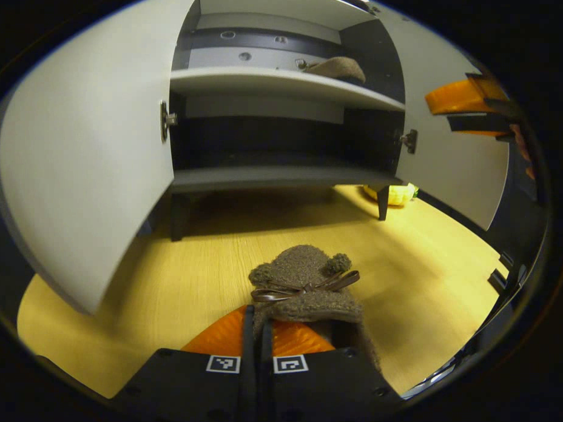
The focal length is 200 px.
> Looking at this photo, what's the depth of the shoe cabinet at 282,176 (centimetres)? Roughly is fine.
30 centimetres.
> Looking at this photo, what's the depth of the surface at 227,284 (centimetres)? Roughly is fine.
23 centimetres.
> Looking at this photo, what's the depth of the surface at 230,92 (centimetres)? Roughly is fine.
37 centimetres.
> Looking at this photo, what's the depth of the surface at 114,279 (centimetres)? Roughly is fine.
19 centimetres.
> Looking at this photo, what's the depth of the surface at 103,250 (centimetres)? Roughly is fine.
8 centimetres.
